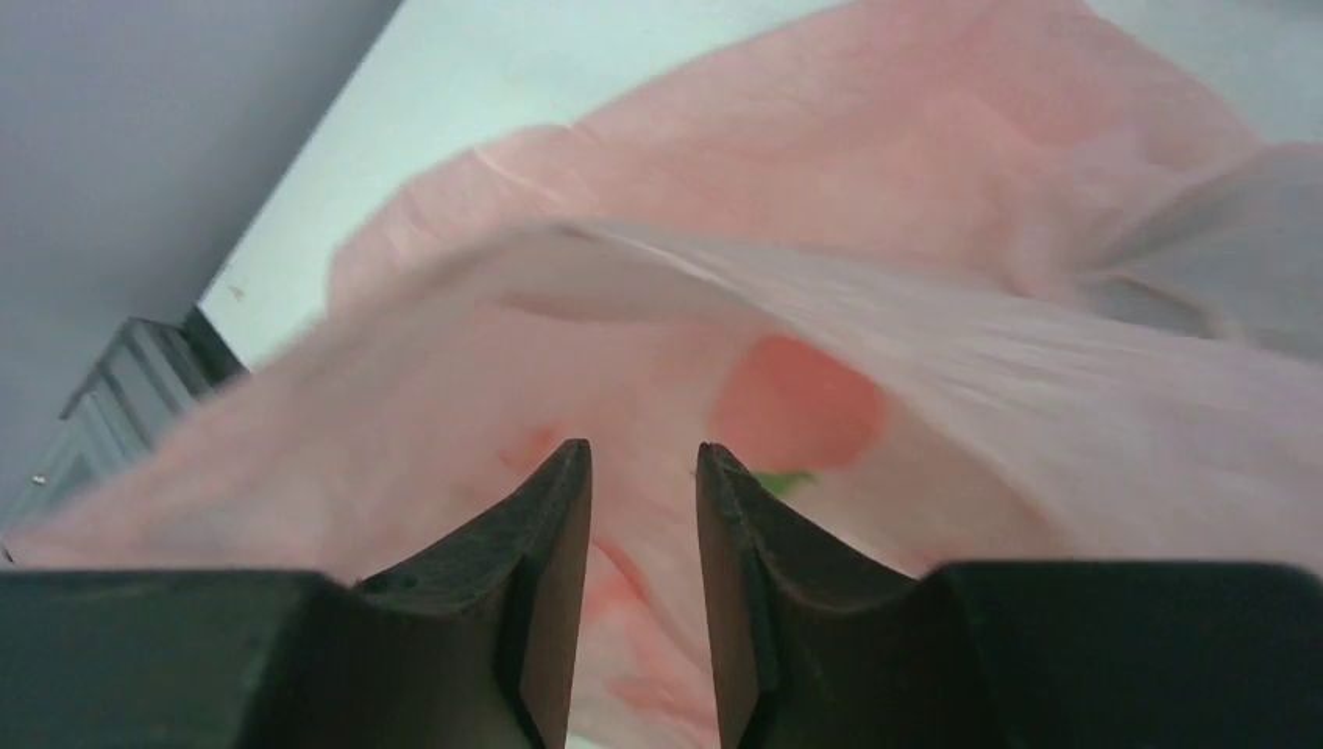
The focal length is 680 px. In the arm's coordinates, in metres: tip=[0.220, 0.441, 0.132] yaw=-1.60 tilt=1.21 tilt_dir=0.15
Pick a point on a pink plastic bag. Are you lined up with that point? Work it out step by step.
Pink plastic bag: pixel (921, 159)
Where the gripper would land if lowered vertically: (782, 508)
Error right in the image ≈ 0.064 m
Error up in the image ≈ 0.134 m
Image right, in the arm's axes = (cos(yaw), sin(yaw)) = (cos(-1.60), sin(-1.60)) = (-0.029, -1.000)
Image up, in the arm's axes = (-sin(yaw), cos(yaw)) = (1.000, -0.029)
Move = error right * image right + error up * image up = 0.064 * (-0.029, -1.000) + 0.134 * (1.000, -0.029) = (0.132, -0.068) m
Target = tip + move = (0.220, 0.441) + (0.132, -0.068) = (0.352, 0.373) m
Length of the move = sqrt(0.132^2 + (-0.068)^2) = 0.148 m
Lined up (within 0.02 m)? 0.148 >= 0.02, so no
